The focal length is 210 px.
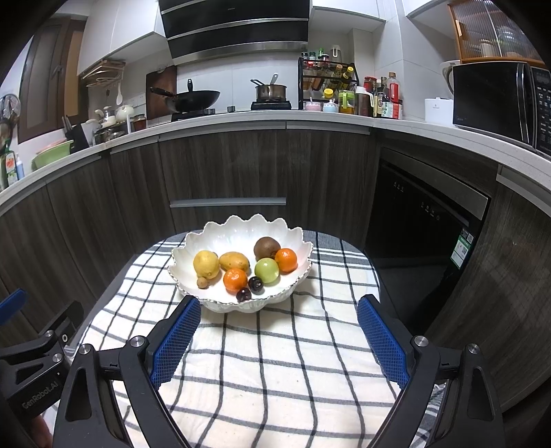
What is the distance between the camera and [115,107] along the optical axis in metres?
1.100

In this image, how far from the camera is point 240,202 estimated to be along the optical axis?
3.183 feet

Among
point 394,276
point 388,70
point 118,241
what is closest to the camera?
point 394,276

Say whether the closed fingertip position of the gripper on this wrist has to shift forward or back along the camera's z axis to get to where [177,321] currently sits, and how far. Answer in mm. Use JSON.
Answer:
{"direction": "back", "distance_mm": 44}

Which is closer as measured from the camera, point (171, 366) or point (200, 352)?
point (171, 366)

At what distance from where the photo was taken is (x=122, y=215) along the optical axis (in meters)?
1.021

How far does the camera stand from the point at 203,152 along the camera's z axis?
0.856 meters

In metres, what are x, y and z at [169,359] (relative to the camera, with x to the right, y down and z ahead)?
(-0.045, 0.052, 0.070)

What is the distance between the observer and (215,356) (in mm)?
278

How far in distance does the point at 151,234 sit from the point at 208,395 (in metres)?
1.095

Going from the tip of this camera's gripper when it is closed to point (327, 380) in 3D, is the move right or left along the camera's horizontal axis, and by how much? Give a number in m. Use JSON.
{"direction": "right", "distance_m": 0.069}

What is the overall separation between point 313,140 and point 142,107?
140.2 cm

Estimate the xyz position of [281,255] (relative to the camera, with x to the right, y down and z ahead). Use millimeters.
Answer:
(9, 39, 420)

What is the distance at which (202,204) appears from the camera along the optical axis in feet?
3.211

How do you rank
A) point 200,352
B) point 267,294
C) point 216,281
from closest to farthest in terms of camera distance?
point 200,352 → point 267,294 → point 216,281

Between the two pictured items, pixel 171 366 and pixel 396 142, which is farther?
pixel 396 142

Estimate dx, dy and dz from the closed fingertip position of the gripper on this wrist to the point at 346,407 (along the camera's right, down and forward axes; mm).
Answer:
(90, 188, 70)

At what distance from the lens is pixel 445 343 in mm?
346

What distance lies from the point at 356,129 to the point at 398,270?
1.958 feet

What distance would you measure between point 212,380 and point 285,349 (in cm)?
12.1

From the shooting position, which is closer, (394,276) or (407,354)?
(407,354)

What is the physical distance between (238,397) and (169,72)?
5.937 ft

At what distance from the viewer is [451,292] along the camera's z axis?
0.367 metres

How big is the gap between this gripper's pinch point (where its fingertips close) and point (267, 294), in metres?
0.270

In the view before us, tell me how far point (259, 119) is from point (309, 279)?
667mm

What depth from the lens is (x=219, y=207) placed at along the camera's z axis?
38.82 inches

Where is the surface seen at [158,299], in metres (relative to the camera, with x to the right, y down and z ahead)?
(-0.244, 0.131, 0.374)
